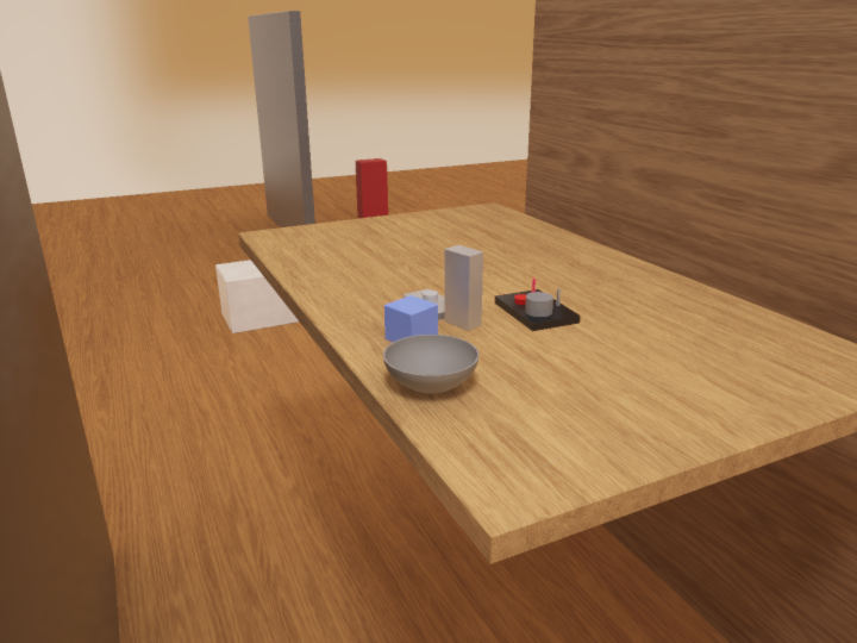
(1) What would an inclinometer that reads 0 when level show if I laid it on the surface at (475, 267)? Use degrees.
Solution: 90 deg
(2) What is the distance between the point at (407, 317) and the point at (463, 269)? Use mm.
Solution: 101 millimetres
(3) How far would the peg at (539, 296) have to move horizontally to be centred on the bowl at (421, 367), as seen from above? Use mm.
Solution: 235 millimetres
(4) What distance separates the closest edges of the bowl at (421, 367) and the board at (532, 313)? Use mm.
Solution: 147 millimetres
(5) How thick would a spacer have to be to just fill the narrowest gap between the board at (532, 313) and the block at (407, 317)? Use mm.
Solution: 123 millimetres
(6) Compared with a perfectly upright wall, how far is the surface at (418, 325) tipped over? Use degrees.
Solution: 0 deg
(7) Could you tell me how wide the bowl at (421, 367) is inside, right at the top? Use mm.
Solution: 100 millimetres
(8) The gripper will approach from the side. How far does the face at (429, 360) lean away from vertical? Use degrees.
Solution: 48 deg
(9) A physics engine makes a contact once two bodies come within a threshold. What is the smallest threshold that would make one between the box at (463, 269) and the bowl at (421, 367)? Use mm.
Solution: 104 millimetres
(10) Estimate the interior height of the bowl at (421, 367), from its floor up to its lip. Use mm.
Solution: 36 millimetres
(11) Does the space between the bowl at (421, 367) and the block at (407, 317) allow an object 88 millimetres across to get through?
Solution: nope
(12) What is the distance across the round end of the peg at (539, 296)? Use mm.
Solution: 36 millimetres
